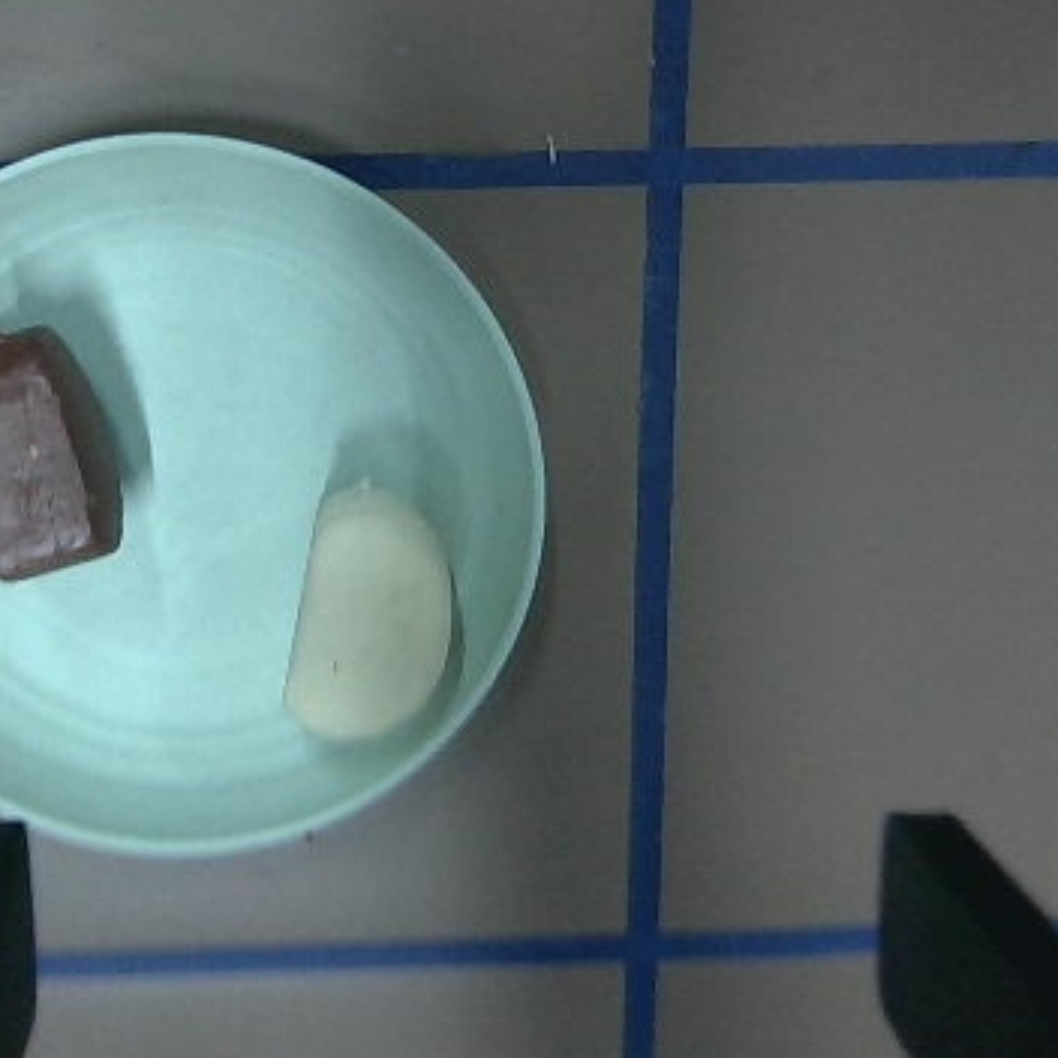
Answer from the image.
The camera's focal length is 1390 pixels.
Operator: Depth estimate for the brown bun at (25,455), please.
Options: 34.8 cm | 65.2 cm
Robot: 34.8 cm
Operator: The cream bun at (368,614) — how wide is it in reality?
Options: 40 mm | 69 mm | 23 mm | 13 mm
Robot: 40 mm
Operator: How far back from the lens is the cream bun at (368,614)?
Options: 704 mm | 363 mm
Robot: 363 mm
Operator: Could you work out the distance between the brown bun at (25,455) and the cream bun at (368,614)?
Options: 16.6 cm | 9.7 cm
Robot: 9.7 cm
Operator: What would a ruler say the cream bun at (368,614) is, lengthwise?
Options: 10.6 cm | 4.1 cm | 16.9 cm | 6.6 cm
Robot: 6.6 cm
